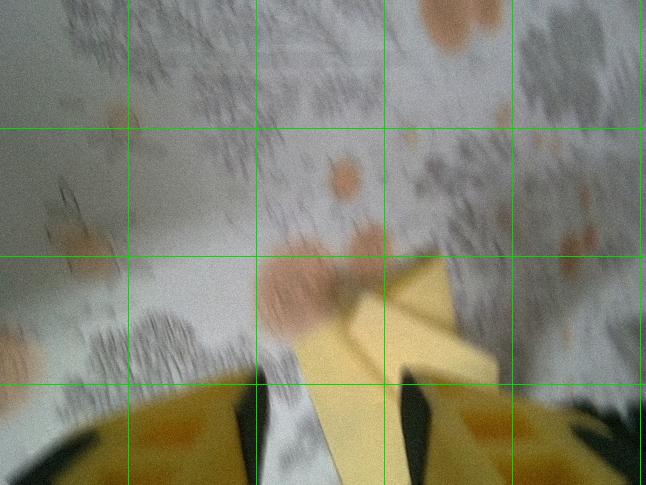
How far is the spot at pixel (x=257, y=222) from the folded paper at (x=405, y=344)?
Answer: 93 mm
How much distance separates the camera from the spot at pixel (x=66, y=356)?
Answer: 117 mm
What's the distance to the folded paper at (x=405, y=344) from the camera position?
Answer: 189 mm
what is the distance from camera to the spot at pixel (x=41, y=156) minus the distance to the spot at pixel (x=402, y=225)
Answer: -89 mm
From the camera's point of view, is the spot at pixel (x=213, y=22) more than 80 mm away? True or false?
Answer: True
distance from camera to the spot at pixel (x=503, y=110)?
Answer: 251 mm
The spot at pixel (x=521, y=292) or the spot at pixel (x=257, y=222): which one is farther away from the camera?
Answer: The spot at pixel (x=521, y=292)
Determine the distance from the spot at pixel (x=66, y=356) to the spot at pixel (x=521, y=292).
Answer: 268 mm
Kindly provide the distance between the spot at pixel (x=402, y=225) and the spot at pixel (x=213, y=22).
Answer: 122 mm
